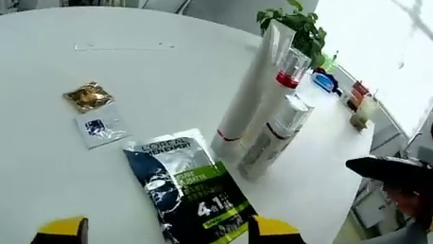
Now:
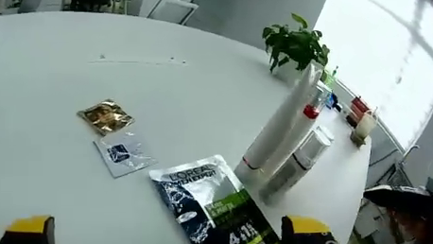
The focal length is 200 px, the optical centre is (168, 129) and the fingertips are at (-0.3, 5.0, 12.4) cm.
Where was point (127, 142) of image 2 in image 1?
[105, 117]
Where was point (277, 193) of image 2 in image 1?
[255, 166]
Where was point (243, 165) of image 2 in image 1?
[218, 137]
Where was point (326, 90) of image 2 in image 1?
[303, 58]
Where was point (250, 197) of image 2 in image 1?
[226, 170]
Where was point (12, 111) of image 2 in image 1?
[4, 98]
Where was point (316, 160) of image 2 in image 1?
[295, 129]
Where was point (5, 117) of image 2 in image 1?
out of view
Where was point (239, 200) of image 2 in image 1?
[213, 172]
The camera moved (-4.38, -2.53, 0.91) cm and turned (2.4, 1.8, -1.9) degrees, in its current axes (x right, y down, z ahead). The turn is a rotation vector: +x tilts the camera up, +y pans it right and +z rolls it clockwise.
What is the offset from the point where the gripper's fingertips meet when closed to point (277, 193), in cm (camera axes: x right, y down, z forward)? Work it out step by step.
In image 1: (255, 166)
Lens distortion: too large to triangulate
Estimated depth ≈ 22.9 cm
Right of the camera ≈ 14.5 cm
Down from the camera ≈ 8.5 cm
From the fingertips = (right, down, depth) - fingertips = (14.5, 8.5, 22.9) - (-0.3, 5.0, 12.4) = (14.8, 3.5, 10.5) cm
Between the fingers? no
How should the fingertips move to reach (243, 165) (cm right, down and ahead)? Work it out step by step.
In image 1: (218, 137)
Lens distortion: too large to triangulate
Estimated depth ≈ 25.3 cm
Right of the camera ≈ 10.0 cm
Down from the camera ≈ 4.7 cm
From the fingertips = (right, down, depth) - fingertips = (10.0, 4.7, 25.3) - (-0.3, 5.0, 12.4) = (10.3, -0.3, 12.9) cm
Between the fingers? no
